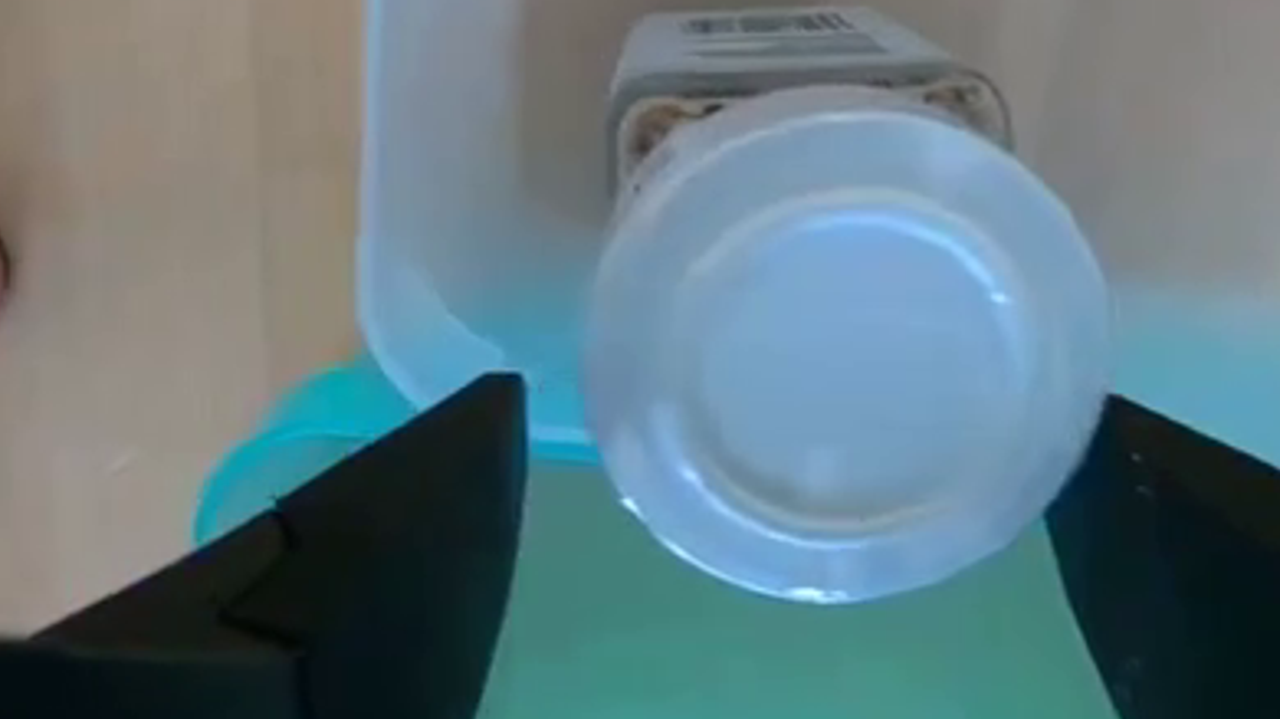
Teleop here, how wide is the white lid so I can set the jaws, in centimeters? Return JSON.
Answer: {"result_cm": 4.4}
